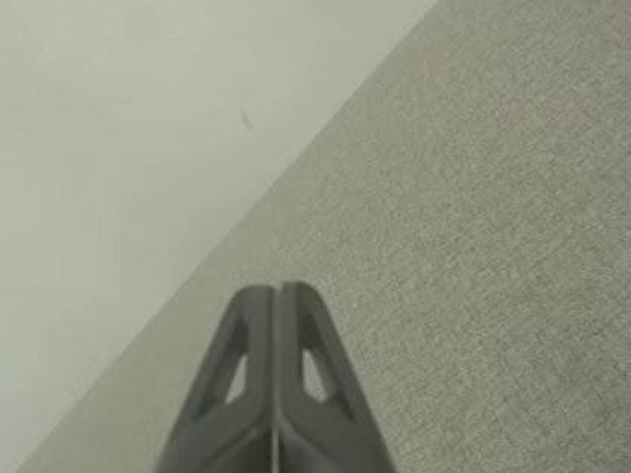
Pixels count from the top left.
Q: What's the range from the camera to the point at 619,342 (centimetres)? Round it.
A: 20 cm
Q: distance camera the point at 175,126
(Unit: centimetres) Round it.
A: 63 cm
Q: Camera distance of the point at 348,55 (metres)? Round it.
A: 0.61 m
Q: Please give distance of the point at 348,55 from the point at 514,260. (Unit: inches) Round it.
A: 15 in
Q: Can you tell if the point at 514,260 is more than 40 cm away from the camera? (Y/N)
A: N
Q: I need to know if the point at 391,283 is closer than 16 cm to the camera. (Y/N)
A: N
